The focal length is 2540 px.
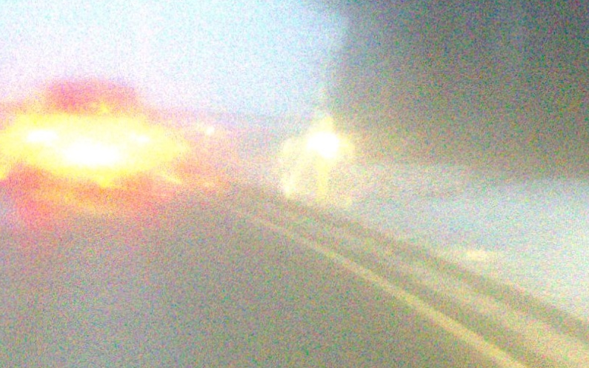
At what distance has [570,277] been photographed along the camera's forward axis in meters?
18.9

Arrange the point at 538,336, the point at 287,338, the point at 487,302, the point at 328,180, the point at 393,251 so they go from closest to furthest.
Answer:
the point at 287,338 → the point at 538,336 → the point at 487,302 → the point at 393,251 → the point at 328,180

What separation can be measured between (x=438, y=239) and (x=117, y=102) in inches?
348

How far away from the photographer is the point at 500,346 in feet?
46.6

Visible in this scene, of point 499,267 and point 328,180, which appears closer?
point 499,267

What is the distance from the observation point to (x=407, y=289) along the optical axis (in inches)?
704

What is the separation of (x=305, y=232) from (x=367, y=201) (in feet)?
12.2

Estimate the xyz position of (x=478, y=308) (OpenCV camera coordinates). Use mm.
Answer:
(1266, 851, 17533)

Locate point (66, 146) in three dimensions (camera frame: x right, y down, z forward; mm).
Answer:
(-2695, -445, 29993)

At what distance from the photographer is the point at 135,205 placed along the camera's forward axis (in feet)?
98.4

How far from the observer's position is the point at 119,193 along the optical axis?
29.9 meters

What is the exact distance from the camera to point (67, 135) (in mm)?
29981

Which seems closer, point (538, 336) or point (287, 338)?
point (287, 338)

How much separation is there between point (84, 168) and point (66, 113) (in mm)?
714

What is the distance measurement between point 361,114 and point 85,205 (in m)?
3.88

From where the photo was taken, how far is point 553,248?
21828 mm

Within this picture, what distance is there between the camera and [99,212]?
98.2 feet

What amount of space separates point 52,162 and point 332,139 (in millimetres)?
3803

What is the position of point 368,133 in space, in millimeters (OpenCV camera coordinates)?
(812, -551, 27891)

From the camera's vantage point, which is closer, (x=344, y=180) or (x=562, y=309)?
(x=562, y=309)

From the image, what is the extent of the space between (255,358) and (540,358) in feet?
4.91

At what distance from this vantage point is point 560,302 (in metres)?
16.5

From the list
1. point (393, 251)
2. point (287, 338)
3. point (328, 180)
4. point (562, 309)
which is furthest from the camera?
point (328, 180)
